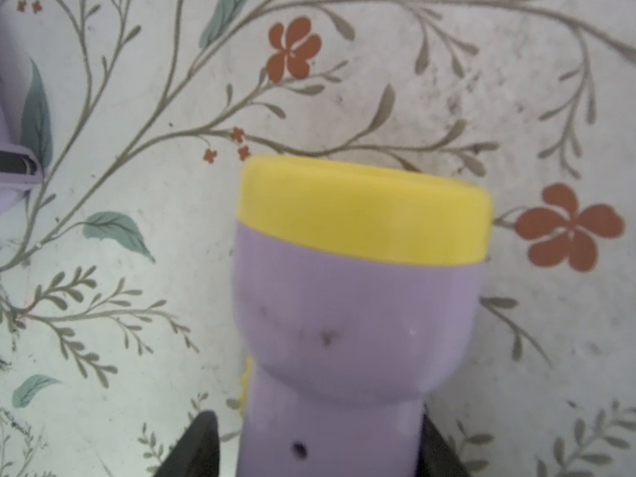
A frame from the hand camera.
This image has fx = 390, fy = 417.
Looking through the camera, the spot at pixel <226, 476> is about 4.7 inches away.
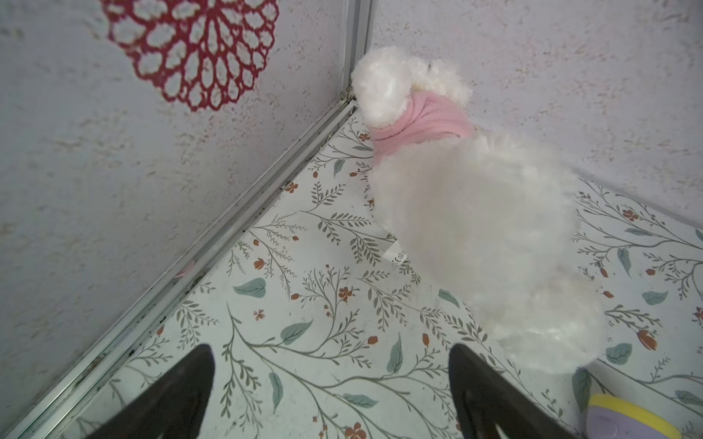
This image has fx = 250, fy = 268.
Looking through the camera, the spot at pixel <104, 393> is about 8.2 inches away.
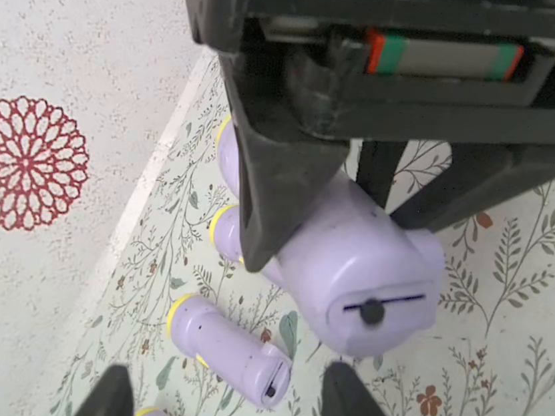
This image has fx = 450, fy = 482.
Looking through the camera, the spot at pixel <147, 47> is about 25.1 inches away.
